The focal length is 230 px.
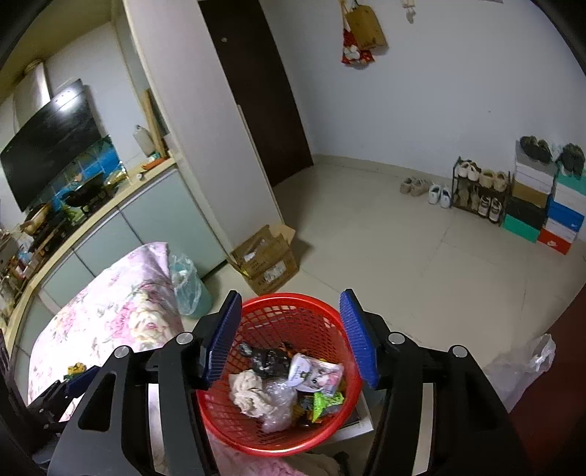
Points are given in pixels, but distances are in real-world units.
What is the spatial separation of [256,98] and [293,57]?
0.555m

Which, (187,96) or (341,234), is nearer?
(187,96)

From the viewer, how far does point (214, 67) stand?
2.341 ft

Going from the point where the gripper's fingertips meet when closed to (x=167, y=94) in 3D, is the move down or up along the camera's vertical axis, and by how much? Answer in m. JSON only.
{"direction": "up", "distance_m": 0.614}

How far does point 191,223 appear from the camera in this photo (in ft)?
3.934

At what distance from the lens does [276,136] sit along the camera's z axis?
2014mm

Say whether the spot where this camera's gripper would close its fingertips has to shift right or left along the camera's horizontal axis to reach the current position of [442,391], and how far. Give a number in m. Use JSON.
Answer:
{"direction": "right", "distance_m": 0.053}

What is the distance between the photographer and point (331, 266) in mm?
1202

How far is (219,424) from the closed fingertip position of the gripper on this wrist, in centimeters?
19.5

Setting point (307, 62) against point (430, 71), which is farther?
point (307, 62)

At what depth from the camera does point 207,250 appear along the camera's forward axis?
1327 mm

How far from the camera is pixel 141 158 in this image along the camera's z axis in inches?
51.04

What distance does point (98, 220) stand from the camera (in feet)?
2.749

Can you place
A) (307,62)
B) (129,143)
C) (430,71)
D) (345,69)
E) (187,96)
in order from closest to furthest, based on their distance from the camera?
(187,96) → (430,71) → (129,143) → (345,69) → (307,62)

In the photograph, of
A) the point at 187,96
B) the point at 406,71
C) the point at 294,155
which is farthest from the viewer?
the point at 294,155

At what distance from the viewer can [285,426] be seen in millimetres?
226

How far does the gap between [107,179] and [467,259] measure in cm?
226.1

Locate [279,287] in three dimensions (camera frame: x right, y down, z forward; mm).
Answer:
(-61, 252, 1185)

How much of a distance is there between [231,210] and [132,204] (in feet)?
1.774

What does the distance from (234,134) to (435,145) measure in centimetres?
136.7

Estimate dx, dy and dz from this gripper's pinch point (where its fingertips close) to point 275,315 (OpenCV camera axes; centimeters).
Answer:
(-2.2, 6.9, 17.7)

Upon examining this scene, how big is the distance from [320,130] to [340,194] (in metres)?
0.820

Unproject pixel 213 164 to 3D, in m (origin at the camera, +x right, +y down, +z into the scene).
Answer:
(-0.338, -0.333, 0.903)

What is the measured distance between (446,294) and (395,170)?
3.991 feet

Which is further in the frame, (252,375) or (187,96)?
(187,96)

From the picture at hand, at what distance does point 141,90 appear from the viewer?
86.9cm

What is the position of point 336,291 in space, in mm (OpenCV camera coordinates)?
(221, 246, 1066)
